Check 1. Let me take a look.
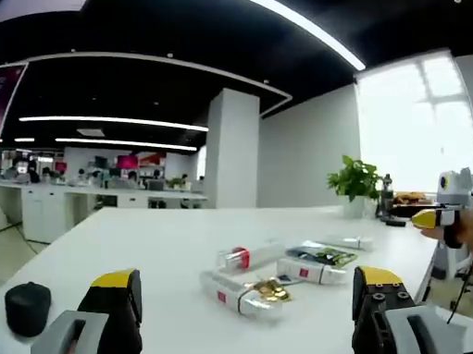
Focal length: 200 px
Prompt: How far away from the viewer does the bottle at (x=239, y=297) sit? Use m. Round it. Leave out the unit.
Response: 0.2

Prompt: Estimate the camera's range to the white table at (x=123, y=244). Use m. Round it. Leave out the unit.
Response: 0.4

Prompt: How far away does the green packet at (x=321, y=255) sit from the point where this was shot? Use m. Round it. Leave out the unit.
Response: 0.4

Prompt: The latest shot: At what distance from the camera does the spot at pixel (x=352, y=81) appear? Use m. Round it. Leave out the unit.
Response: 2.3

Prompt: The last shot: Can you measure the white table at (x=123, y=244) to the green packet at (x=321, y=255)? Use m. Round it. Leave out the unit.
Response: 0.4

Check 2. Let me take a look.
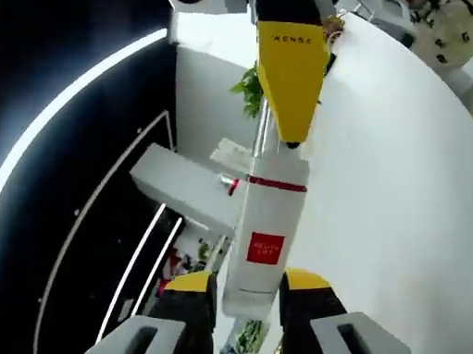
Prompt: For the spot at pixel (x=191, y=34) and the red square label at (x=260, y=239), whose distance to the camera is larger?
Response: spot at pixel (x=191, y=34)

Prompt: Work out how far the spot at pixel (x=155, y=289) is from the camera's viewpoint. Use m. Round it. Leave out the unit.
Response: 4.2

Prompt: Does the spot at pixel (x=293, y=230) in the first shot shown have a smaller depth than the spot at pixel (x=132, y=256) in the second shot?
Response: Yes

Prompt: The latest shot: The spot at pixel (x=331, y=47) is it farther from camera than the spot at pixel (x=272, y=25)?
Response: Yes

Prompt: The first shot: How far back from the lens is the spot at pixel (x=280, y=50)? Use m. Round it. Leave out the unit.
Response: 2.2

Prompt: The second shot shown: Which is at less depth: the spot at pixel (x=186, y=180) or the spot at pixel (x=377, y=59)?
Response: spot at pixel (x=377, y=59)

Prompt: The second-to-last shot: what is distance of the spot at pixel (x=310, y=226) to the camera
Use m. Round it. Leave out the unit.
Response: 0.8

